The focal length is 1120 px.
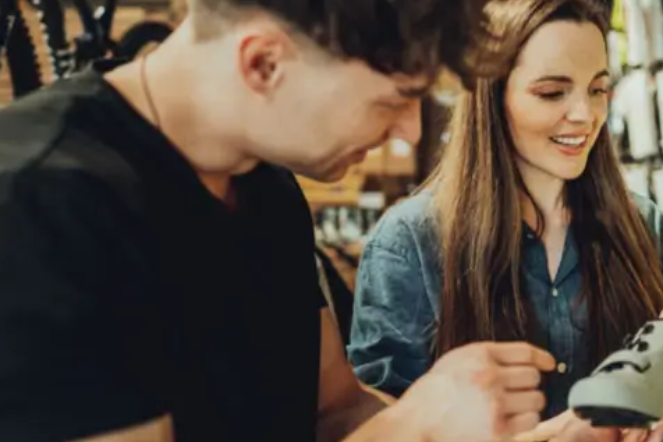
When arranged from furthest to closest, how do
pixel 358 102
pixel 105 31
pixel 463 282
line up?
pixel 105 31 → pixel 463 282 → pixel 358 102

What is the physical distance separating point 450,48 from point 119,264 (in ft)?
1.09

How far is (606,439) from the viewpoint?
140 cm

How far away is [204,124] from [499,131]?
0.81m

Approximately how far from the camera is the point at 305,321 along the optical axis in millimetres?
1125

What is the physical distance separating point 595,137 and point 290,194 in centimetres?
70

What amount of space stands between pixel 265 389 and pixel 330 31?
1.11ft

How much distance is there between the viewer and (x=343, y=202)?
5.64m

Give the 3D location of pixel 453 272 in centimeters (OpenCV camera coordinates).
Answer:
(18, 8, 163)

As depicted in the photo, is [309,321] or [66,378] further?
[309,321]

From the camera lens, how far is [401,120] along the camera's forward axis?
101cm

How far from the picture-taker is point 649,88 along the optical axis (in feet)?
15.0

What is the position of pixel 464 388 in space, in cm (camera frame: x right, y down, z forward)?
(13, 16, 106)

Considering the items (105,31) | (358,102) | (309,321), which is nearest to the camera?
(358,102)

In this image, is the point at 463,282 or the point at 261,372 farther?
the point at 463,282

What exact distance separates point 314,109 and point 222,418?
0.92 feet

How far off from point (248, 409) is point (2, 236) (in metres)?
0.29

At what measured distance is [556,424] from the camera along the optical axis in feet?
4.80

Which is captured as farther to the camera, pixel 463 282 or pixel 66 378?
pixel 463 282

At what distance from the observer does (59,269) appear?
82 cm

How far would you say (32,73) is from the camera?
113 inches

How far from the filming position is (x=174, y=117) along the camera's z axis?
37.7 inches

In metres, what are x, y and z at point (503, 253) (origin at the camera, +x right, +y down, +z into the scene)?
(0.25, 0.05, 1.65)
